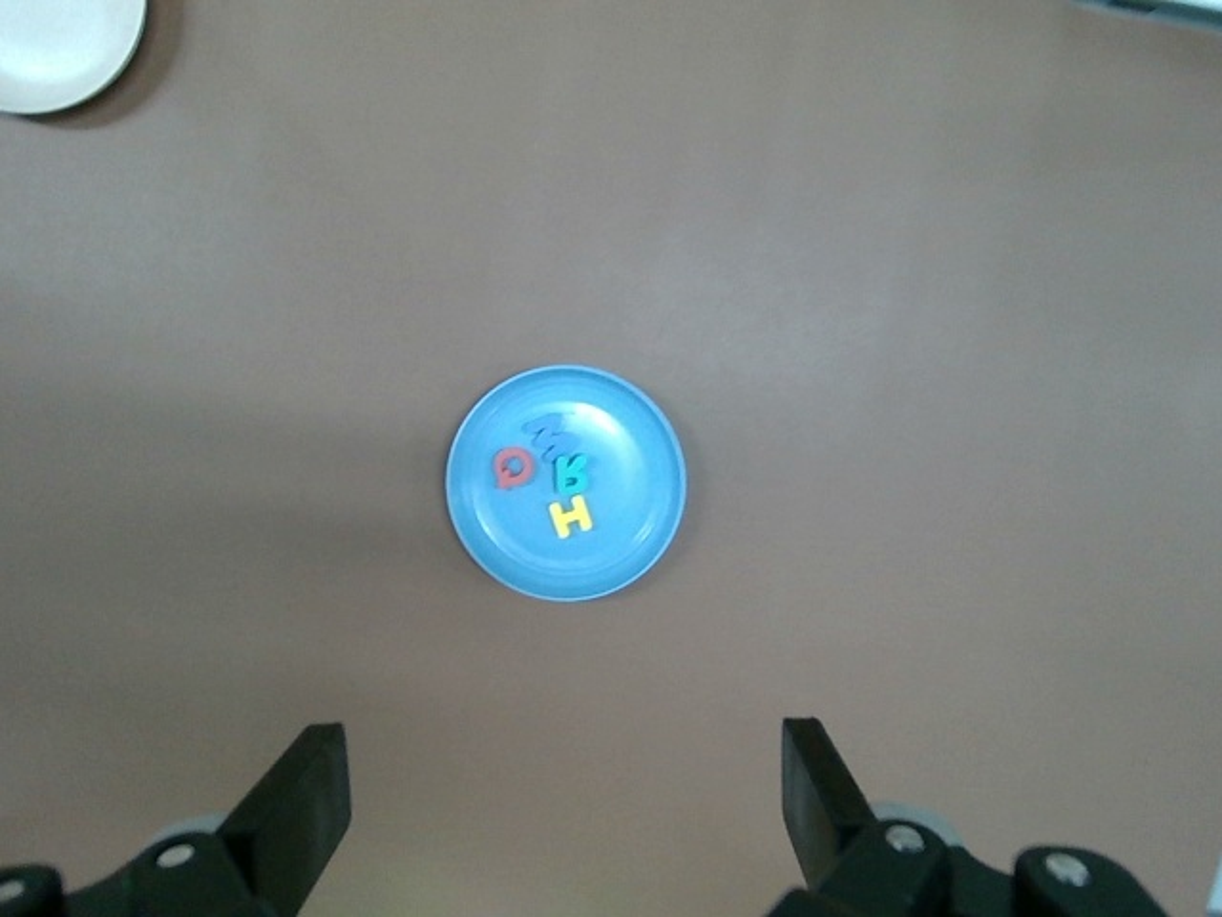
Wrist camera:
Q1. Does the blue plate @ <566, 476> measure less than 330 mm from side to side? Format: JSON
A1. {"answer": true}

